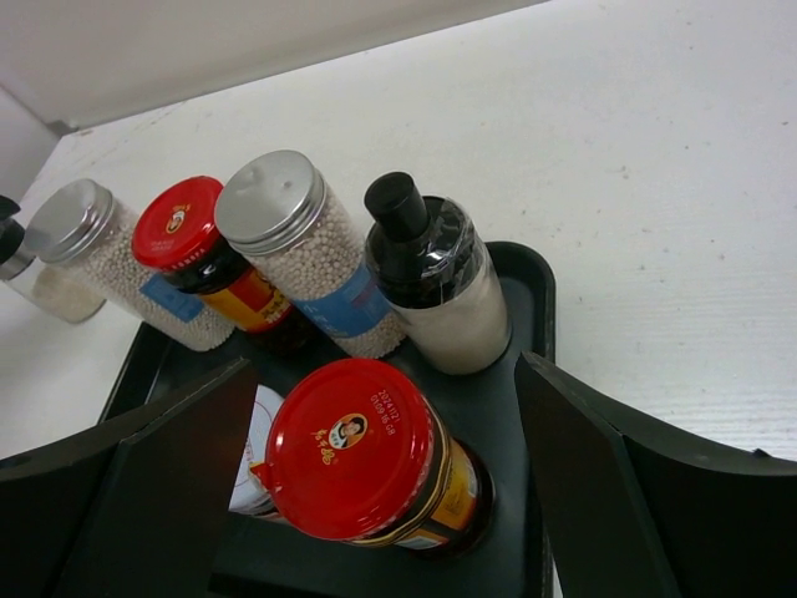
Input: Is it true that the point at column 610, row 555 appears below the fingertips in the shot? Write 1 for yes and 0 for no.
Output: 1.
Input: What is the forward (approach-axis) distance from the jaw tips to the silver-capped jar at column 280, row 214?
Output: 10.0cm.
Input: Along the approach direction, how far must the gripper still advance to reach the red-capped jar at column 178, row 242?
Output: 12.1cm.
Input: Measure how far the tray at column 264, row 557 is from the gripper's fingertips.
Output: 22.4cm.
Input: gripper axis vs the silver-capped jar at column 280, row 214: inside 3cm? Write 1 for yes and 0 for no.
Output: 0
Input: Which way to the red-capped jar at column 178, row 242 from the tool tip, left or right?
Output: Left.
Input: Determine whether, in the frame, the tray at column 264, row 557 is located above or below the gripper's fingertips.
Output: Below.
